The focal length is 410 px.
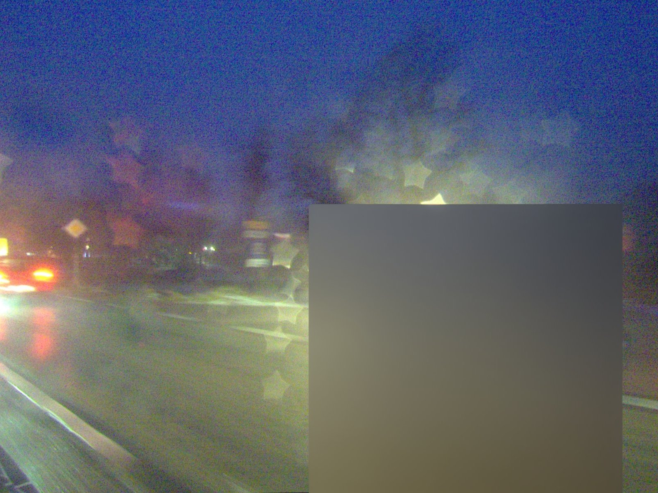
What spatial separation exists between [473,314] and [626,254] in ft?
53.8

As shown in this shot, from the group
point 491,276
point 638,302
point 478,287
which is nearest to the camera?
point 478,287

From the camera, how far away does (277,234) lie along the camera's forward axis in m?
14.1

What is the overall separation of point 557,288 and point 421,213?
1036cm

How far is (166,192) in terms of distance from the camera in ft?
83.2

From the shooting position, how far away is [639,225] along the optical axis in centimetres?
2086

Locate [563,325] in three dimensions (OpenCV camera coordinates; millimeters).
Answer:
(5614, 1859, 10055)

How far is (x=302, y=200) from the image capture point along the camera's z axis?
21407mm

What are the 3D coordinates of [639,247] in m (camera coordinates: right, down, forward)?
(15.40, 0.02, 20.93)

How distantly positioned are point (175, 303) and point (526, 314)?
10822mm

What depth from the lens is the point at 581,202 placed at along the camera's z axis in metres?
22.2

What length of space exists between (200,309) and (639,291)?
69.2 feet

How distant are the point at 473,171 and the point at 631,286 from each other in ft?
43.1

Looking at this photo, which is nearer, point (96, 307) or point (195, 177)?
point (96, 307)

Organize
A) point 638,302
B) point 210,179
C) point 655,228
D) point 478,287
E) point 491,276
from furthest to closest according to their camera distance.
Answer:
1. point 210,179
2. point 655,228
3. point 638,302
4. point 491,276
5. point 478,287

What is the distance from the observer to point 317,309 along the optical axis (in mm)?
12091

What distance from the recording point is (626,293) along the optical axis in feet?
68.6

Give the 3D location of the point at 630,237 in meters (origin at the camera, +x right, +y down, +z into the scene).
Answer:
(15.09, -0.45, 21.08)

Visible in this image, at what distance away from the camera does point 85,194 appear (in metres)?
30.5

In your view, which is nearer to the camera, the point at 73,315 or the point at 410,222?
the point at 73,315

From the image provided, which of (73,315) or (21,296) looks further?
(73,315)

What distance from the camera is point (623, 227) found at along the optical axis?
21234mm

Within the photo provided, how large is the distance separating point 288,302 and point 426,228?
63.4 feet
